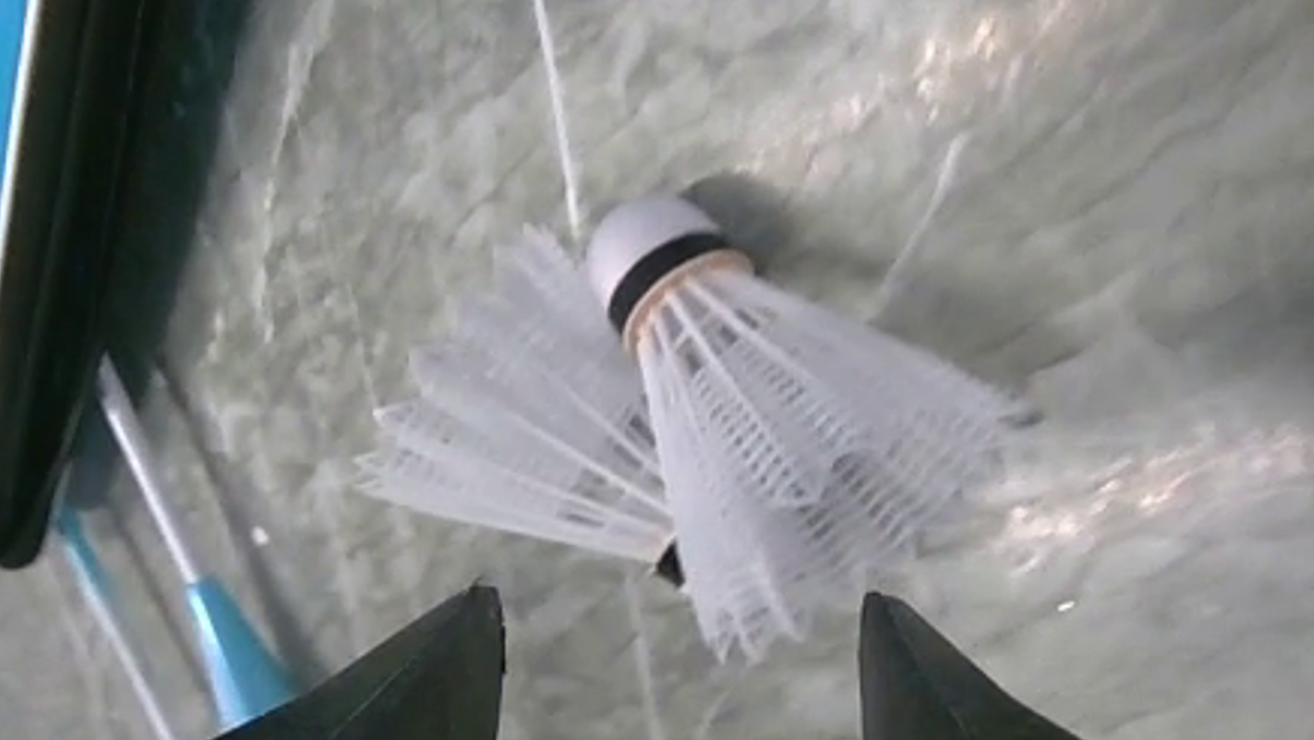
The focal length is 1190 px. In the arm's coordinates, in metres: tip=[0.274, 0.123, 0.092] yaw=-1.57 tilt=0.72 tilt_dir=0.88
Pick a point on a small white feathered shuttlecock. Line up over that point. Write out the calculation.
Small white feathered shuttlecock: at (521, 437)
Where the gripper would land: (902, 449)
Error right in the image ≈ -0.064 m
Error up in the image ≈ -0.006 m
Image right, in the arm's axes = (cos(yaw), sin(yaw)) = (cos(-1.57), sin(-1.57)) = (0.001, -1.000)
Image up, in the arm's axes = (-sin(yaw), cos(yaw)) = (1.000, 0.001)
Move = error right · image right + error up · image up = -0.064 · (0.001, -1.000) + (-0.006) · (1.000, 0.001) = (-0.006, 0.064) m
New position = tip + move = (0.274, 0.123) + (-0.006, 0.064) = (0.268, 0.187) m
Length of the move = √((-0.006)² + 0.064²) = 0.064 m
Lined up before moving (within 0.02 m)? 0.064 ≥ 0.02, so no
